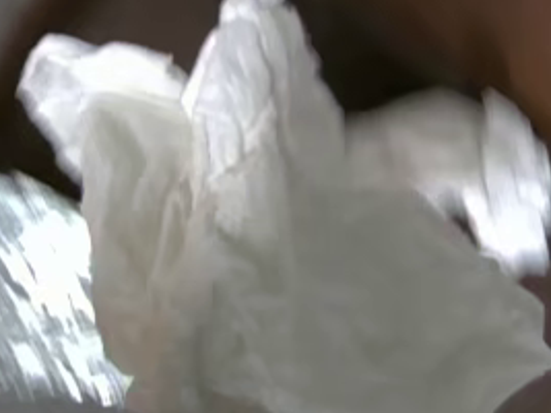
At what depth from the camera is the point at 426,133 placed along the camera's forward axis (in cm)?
25.8

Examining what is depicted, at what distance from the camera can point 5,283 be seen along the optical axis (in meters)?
0.235

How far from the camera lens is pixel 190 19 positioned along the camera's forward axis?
25.3 centimetres

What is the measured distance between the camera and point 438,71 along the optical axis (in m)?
0.279

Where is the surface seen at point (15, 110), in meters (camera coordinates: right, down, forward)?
(-0.095, -0.035, 0.238)

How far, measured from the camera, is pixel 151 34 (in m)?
0.249

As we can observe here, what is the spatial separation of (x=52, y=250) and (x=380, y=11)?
0.158 metres

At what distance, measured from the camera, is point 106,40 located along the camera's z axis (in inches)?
9.66

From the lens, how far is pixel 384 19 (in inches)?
10.73

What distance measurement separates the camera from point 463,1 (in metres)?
0.281

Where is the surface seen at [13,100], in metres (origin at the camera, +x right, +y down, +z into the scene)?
(-0.096, -0.039, 0.237)

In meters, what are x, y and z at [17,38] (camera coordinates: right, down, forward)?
(-0.094, -0.061, 0.237)

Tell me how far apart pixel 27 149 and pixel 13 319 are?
2.45 inches

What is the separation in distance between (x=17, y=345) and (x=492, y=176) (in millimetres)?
184

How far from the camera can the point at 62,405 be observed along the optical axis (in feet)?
0.800

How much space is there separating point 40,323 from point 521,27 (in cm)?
22.6

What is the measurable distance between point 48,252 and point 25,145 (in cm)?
4.0
